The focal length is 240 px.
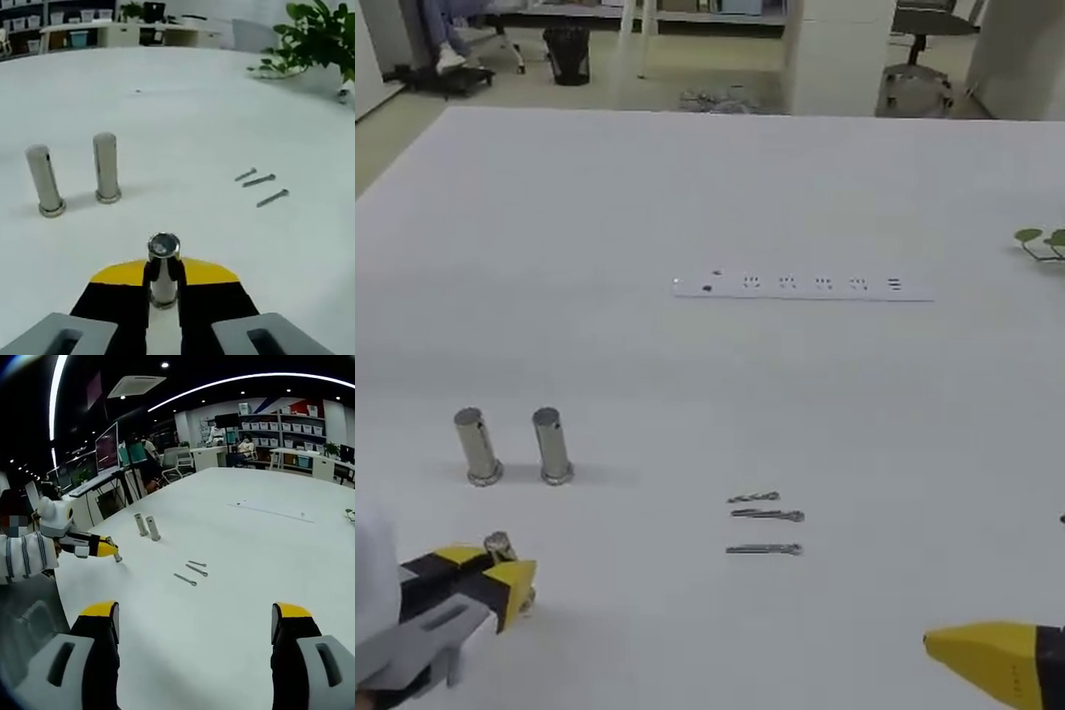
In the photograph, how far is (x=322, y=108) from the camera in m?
0.56

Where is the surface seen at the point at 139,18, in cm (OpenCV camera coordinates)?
(-51.4, -225.5, 279.4)

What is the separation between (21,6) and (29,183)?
5216 millimetres

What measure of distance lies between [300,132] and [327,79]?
483mm

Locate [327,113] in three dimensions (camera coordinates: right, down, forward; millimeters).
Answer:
(421, -166, 545)

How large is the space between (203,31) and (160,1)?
267.2 cm

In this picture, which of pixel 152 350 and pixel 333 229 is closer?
pixel 152 350

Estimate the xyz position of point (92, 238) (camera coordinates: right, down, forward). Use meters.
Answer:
(-0.070, 0.052, 0.184)

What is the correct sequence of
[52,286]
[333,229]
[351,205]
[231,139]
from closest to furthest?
[52,286] → [333,229] → [351,205] → [231,139]

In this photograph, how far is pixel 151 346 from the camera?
0.12m

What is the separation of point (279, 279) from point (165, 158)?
0.614ft

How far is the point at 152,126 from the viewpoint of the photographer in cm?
34.5

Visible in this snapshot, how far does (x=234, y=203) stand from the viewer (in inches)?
9.37

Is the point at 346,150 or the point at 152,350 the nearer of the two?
the point at 152,350

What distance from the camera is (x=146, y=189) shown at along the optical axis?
239 mm

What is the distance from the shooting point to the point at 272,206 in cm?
24.0

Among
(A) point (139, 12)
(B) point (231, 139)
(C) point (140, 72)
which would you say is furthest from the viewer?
(A) point (139, 12)

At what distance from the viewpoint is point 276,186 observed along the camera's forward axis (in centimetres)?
26.7

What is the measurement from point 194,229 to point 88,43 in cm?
499.5

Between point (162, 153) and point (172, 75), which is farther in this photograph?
point (172, 75)

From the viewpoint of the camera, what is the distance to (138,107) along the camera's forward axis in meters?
0.39

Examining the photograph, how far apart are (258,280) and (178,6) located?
5.58 m

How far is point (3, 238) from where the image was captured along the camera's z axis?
0.16 meters
